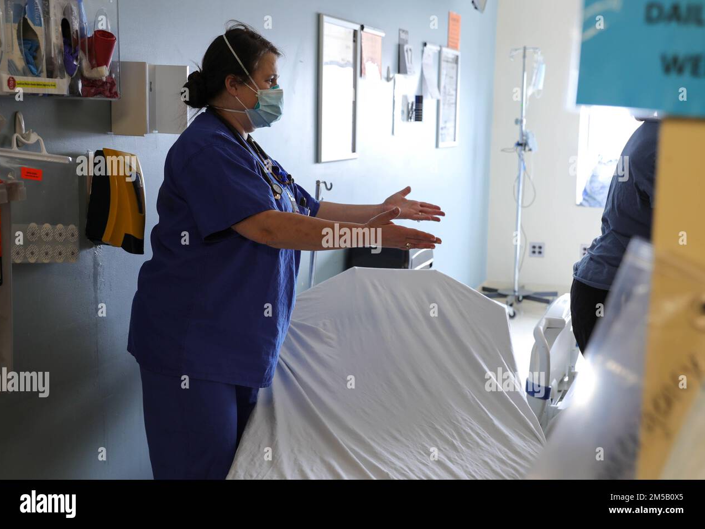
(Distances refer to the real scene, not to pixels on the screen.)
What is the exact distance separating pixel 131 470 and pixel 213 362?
29.6 inches

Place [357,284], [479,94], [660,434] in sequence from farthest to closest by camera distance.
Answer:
[479,94]
[357,284]
[660,434]

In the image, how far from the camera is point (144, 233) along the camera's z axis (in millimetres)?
2021

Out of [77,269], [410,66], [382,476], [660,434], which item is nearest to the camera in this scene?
[660,434]

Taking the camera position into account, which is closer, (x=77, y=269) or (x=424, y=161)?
(x=77, y=269)

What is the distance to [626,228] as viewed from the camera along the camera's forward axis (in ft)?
6.41

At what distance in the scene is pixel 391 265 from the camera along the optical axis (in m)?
3.22

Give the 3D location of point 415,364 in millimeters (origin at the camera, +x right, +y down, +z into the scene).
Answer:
(177, 281, 1968)

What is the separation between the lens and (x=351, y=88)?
3.19 m

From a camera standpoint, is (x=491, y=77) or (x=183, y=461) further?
(x=491, y=77)

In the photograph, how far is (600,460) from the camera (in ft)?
1.77

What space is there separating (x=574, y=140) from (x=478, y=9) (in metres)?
1.59

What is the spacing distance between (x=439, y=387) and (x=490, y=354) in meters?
0.23

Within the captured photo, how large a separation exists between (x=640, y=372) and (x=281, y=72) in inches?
90.6

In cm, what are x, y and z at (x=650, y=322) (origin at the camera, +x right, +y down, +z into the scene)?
(22, 4, 51)

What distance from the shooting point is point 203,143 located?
5.08 ft

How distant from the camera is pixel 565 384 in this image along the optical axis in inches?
105

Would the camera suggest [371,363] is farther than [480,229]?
No

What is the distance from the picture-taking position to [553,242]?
5619mm

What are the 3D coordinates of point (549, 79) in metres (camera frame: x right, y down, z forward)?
(1.55, -1.45, 5.49)

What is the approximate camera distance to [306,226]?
149 cm

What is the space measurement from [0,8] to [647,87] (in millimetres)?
1394

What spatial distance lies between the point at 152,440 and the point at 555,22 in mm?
4814
